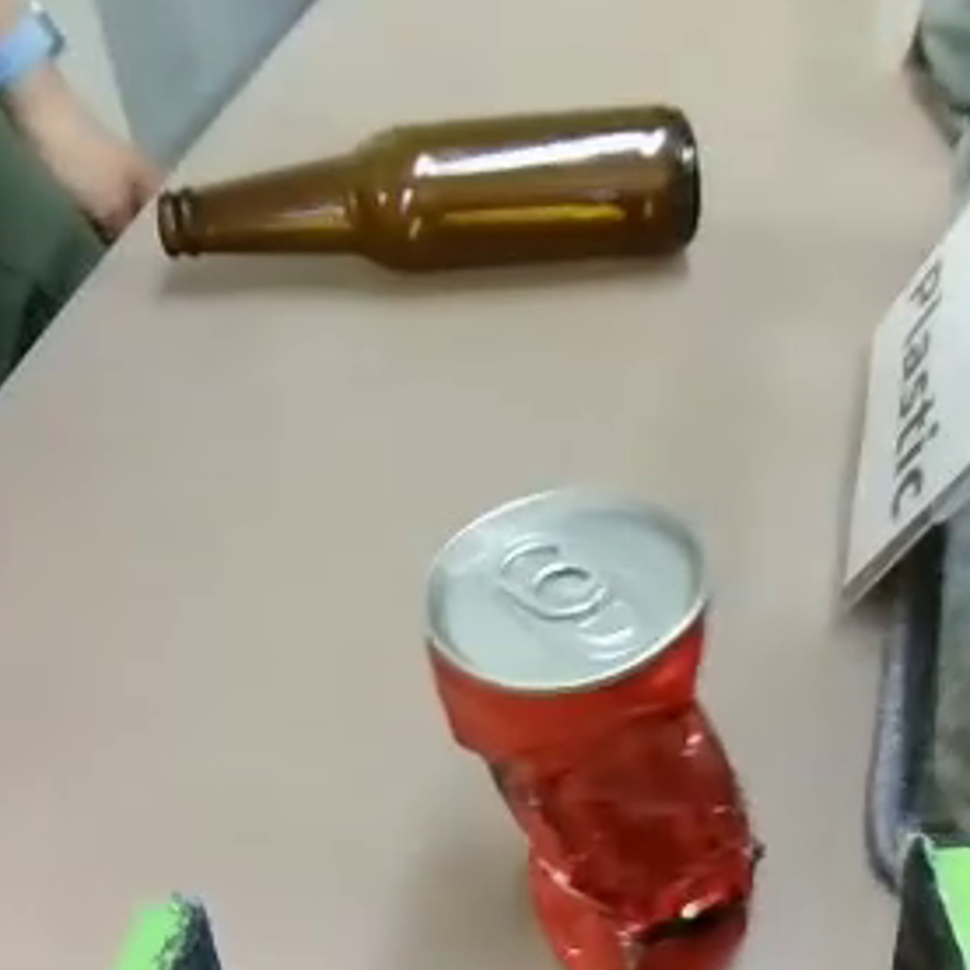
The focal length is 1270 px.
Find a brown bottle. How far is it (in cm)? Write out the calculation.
Location: (579, 183)
Endpoints: (158, 214), (699, 178)
Span in the image = sqrt((699 - 158)^2 + (214 - 178)^2) = 542 px
True span: about 19.5 cm
Distance = focal length * true span / span in the image = 1270 * 19.5 / 542 = 45.7 cm
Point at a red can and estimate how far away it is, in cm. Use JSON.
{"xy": [562, 597], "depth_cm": 21.8}
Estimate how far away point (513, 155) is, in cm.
42.8
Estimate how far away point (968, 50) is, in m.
0.455
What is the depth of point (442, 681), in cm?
21.9
